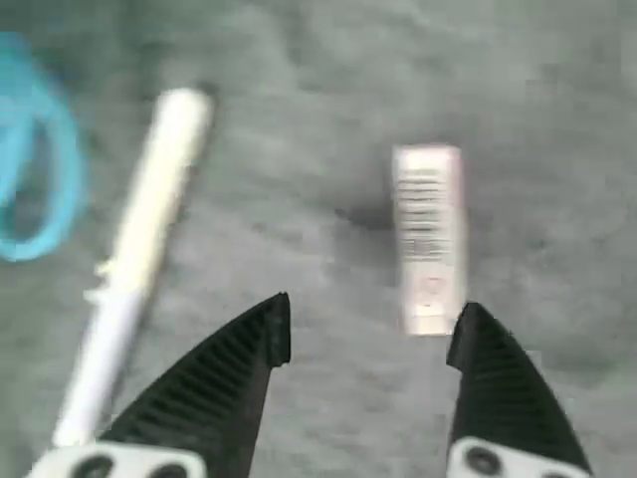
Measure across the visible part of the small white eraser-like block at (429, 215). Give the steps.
Real size ≈ 5.9 cm
Opposite edges: (425, 146), (437, 336)
Size in the image = sqrt((437 - 425)^2 + (336 - 146)^2) = 190 px
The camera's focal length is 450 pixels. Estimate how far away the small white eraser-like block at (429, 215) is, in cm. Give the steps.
Distance from the camera = focal length * real size / size in the image = 450 * 5.9 / 190 = 14.0 cm
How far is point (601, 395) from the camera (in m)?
0.163
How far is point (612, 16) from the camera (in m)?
0.127
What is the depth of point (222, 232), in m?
0.150
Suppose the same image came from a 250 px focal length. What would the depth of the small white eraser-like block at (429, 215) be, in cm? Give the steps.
Distance from the camera = focal length * real size / size in the image = 250 * 5.9 / 190 = 7.8 cm
